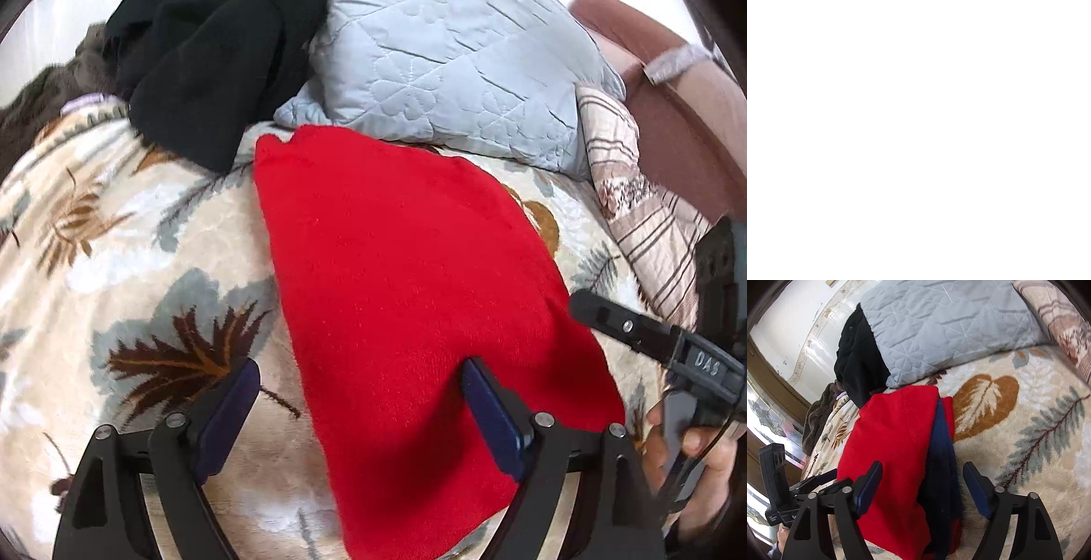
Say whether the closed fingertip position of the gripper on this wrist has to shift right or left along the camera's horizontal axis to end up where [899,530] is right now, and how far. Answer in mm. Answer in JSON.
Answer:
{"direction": "left", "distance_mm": 20}

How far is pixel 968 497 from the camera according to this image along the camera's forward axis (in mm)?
124

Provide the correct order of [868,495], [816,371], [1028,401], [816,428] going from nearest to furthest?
[868,495], [1028,401], [816,428], [816,371]

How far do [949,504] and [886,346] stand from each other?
33.4 centimetres

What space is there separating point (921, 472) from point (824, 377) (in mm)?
1381

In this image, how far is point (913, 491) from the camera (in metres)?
0.115

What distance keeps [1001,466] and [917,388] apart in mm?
160

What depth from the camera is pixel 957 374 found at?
0.257 metres

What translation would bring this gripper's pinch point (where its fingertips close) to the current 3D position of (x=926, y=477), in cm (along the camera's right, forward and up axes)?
(0.4, 0.0, -1.5)

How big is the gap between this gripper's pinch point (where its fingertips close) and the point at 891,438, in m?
0.049

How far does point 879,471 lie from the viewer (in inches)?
4.12

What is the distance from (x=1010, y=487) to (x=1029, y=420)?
0.089 m

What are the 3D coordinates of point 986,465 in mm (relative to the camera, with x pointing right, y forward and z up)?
(75, 136, -44)

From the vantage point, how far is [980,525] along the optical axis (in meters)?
0.097

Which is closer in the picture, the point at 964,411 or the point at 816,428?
the point at 964,411

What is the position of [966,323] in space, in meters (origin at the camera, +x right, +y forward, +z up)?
(0.090, 0.197, 0.210)

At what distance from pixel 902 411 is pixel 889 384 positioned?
24.4 centimetres

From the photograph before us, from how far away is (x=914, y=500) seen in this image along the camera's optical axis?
11.2 centimetres

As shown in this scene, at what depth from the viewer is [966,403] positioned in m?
0.203

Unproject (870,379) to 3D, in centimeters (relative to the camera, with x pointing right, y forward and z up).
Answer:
(-14.5, 34.3, 13.7)

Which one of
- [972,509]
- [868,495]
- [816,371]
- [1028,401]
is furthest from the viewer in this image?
[816,371]

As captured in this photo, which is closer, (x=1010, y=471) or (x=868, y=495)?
(x=868, y=495)

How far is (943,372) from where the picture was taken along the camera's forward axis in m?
0.288

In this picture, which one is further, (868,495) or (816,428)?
(816,428)

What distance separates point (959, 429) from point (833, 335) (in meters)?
1.782

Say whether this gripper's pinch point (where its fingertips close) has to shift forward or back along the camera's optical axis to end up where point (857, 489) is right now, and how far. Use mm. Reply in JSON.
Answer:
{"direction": "back", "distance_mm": 56}

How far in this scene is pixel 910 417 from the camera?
0.541 feet
